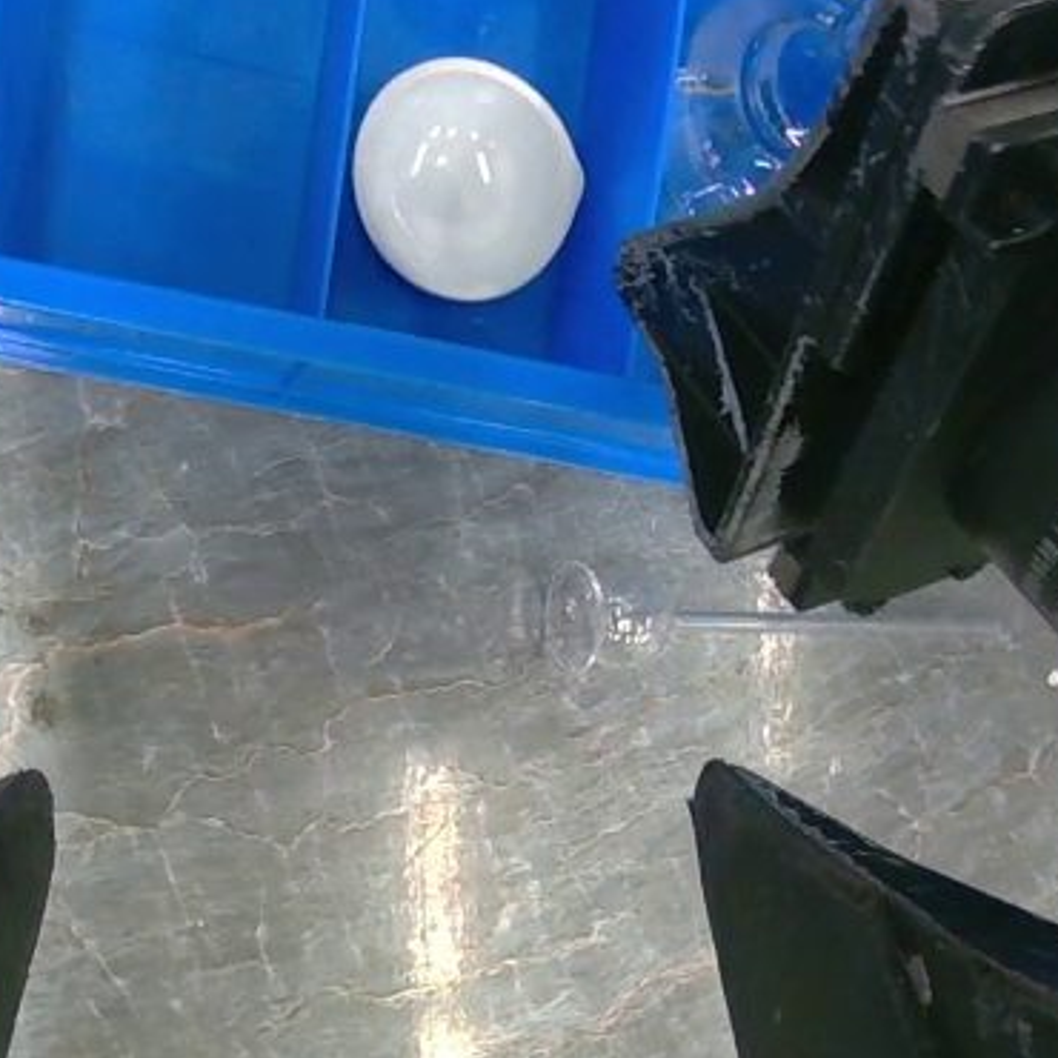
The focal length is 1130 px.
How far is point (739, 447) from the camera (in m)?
0.204
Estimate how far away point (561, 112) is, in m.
0.346
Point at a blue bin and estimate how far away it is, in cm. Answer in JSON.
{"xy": [135, 130], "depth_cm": 31.6}
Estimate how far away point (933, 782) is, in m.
0.396
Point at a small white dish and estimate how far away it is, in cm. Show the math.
Pixel: (467, 172)
Endpoints: (380, 95), (548, 263)
Size in the image = √((548 − 380)² + (263 − 95)²) = 238 px
Physical size ≈ 6.4 cm
Depth = focal length × physical size / size in the image = 1130 × 6.4 / 238 = 30.4 cm
